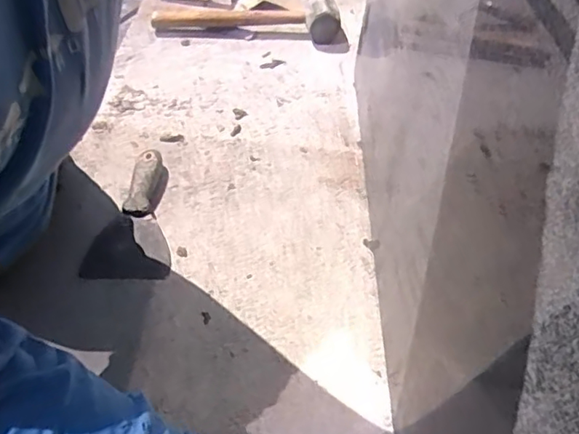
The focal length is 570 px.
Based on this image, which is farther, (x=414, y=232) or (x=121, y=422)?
(x=414, y=232)

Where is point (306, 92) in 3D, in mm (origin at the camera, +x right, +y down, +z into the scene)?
(28, -206, 934)

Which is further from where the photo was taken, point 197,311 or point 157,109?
point 157,109

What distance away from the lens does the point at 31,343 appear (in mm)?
384

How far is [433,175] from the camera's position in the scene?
45.0 centimetres

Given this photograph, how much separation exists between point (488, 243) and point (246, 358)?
13.97 inches

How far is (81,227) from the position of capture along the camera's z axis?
27.07 inches

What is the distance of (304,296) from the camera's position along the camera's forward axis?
0.630m

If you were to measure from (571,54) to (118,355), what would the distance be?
476 mm

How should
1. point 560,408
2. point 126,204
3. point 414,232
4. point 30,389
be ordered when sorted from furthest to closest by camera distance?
point 126,204 > point 414,232 > point 30,389 > point 560,408

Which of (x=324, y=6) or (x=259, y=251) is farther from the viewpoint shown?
(x=324, y=6)

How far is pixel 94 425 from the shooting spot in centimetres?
36.0

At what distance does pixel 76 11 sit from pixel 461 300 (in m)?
0.506

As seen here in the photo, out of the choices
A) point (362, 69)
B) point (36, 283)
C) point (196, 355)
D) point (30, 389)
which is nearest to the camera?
point (30, 389)

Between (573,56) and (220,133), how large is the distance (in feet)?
2.068

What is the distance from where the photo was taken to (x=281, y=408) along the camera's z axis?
53.4 centimetres

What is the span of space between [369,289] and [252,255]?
142 mm

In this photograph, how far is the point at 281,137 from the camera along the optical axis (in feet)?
2.749

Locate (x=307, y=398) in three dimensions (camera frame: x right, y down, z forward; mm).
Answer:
(17, 174, 543)

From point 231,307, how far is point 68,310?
172mm

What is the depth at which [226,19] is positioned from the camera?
1069 millimetres

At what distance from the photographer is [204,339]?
0.580 m

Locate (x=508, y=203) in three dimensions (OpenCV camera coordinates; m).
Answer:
(0.301, -0.019, 0.780)
